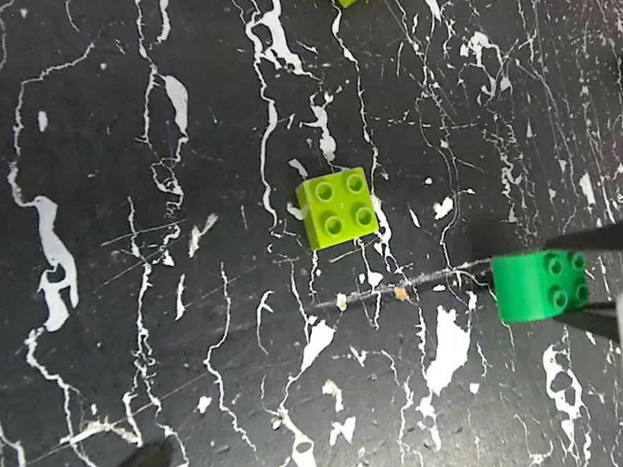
- Estimate how far from the lens the point at (191, 210) is.
(1) 856 mm (2) 240 mm (3) 453 mm
- (2) 240 mm
- What's the depth to the lime brick near (337, 208)?
(1) 143 mm (2) 87 mm (3) 234 mm (4) 383 mm
- (3) 234 mm
- how far away is the point at (100, 424) from the camera in this shot
(1) 151 mm (2) 225 mm (3) 334 mm (4) 496 mm
- (2) 225 mm
- What distance separates the point at (57, 137) from the camera?
(1) 376 mm (2) 231 mm
- (2) 231 mm
- Depth-wise, which is further back, the point at (213, 398) or the point at (398, 76)?
(1) the point at (398, 76) (2) the point at (213, 398)
- (1) the point at (398, 76)
- How far back from the lens is the point at (363, 344)?
(1) 141 mm (2) 251 mm (3) 79 mm
- (2) 251 mm
